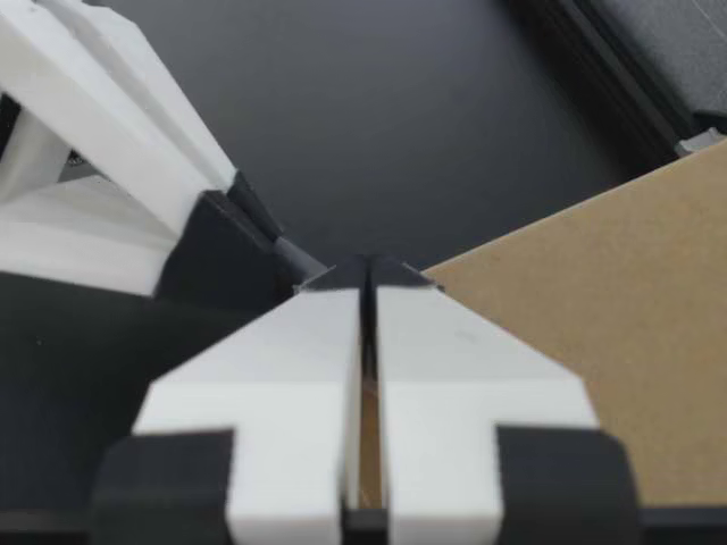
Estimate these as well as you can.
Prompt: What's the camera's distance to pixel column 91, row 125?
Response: About 5.2 inches.

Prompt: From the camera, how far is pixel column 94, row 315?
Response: About 11.2 inches.

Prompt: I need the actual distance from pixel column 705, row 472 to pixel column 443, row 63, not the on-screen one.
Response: About 9.6 inches.

